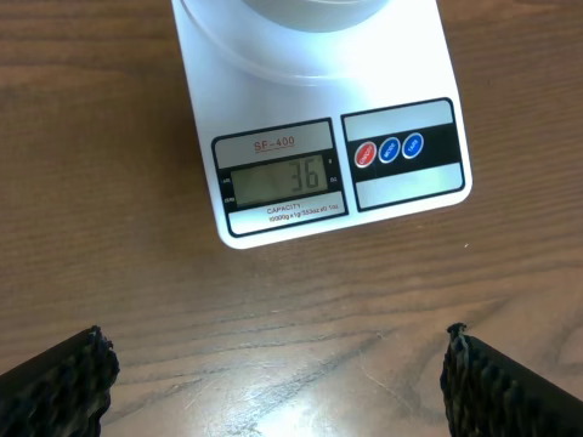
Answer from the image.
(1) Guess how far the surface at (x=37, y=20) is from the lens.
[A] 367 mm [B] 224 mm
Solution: [B] 224 mm
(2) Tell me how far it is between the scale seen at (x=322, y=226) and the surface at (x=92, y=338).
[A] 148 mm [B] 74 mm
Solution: [A] 148 mm
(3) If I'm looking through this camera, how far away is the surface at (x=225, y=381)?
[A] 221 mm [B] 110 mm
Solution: [A] 221 mm
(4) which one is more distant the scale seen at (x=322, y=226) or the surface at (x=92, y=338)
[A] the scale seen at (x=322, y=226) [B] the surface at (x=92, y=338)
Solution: [A] the scale seen at (x=322, y=226)
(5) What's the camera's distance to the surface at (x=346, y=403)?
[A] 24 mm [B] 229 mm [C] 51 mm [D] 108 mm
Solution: [B] 229 mm
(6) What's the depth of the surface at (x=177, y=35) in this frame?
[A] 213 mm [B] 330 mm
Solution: [A] 213 mm
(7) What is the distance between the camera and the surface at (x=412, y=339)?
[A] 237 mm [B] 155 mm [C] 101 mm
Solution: [A] 237 mm
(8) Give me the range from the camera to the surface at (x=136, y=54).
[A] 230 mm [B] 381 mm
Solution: [A] 230 mm
